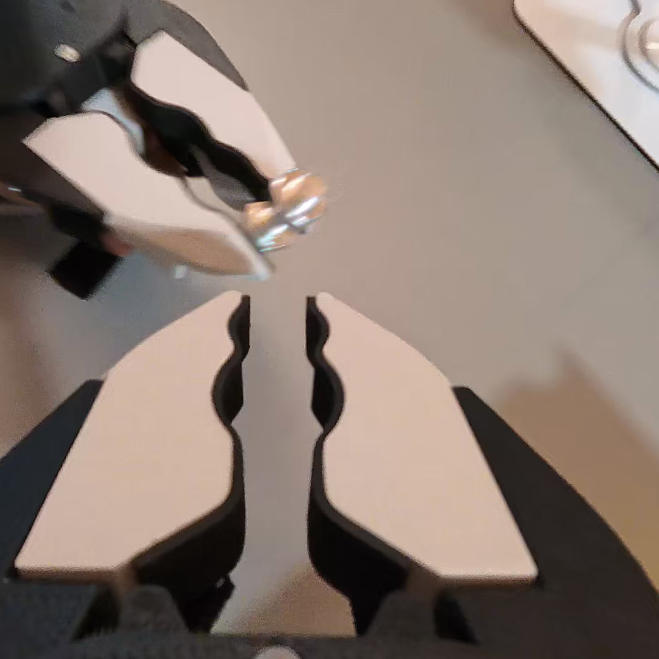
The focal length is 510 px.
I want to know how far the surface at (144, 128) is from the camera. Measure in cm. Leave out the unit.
21.0

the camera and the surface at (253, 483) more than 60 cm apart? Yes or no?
no

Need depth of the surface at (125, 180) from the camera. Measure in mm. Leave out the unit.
166

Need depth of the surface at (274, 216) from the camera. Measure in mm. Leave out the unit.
164

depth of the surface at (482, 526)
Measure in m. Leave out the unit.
0.073

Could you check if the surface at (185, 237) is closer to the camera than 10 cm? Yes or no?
no

